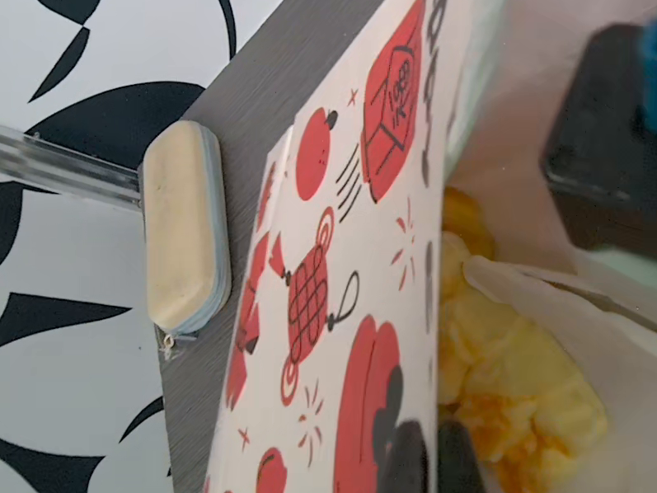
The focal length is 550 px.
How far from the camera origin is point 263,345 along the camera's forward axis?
205 mm

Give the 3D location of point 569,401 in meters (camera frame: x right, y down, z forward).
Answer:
(0.095, 0.055, 0.214)

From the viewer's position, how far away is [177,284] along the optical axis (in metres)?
0.480

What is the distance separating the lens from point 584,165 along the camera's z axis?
7.9cm

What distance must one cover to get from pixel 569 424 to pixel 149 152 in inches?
17.55

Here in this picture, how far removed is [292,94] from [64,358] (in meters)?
0.306

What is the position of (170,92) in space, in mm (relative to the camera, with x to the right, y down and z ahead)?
(-172, -167, 643)

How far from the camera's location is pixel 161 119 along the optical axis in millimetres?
667

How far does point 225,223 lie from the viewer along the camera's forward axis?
1.654 ft

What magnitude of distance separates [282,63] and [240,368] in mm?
364

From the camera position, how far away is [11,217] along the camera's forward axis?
61.6 centimetres

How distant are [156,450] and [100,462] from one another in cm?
5.0

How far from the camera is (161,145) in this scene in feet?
1.761

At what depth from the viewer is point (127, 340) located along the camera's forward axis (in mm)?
628

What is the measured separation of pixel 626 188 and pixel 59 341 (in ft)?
1.923

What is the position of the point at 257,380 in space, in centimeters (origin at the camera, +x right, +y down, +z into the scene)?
(-2.1, 4.0, 20.5)

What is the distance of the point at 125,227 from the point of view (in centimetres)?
70.1
